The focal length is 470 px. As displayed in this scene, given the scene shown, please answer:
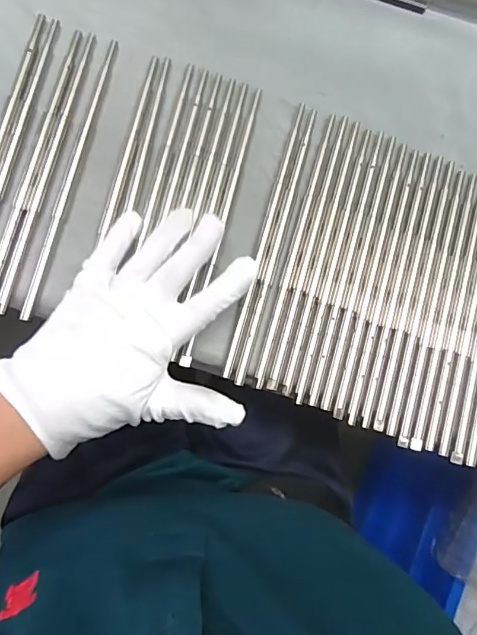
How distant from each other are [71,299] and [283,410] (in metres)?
0.235

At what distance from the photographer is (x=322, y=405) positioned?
1.084 feet

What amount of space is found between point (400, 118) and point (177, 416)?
11.14 inches

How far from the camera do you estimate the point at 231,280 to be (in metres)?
0.305

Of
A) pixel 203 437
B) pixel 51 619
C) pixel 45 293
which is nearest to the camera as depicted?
pixel 51 619

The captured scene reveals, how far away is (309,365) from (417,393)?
81mm

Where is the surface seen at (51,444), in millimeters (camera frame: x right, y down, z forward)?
(-99, 67, 257)

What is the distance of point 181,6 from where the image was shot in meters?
0.356

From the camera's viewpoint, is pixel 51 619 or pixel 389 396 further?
pixel 389 396

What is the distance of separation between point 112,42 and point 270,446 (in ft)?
1.196

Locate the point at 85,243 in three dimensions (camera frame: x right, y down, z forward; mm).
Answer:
(-106, -51, 328)

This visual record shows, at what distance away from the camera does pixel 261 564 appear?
0.750 ft

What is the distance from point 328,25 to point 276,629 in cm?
40.0

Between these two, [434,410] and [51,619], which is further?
[434,410]

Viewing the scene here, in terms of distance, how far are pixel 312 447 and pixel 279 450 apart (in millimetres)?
38

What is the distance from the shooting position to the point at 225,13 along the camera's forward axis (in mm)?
358

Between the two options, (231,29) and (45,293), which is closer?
(45,293)

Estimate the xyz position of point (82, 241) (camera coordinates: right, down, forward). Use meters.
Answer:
(-0.108, -0.053, 0.328)

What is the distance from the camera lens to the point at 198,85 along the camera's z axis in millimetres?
349

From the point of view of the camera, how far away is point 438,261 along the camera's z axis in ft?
1.151

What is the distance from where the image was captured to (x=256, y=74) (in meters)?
0.355

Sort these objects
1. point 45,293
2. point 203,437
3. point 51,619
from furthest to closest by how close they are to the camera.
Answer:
point 203,437 → point 45,293 → point 51,619

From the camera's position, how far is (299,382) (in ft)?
1.088
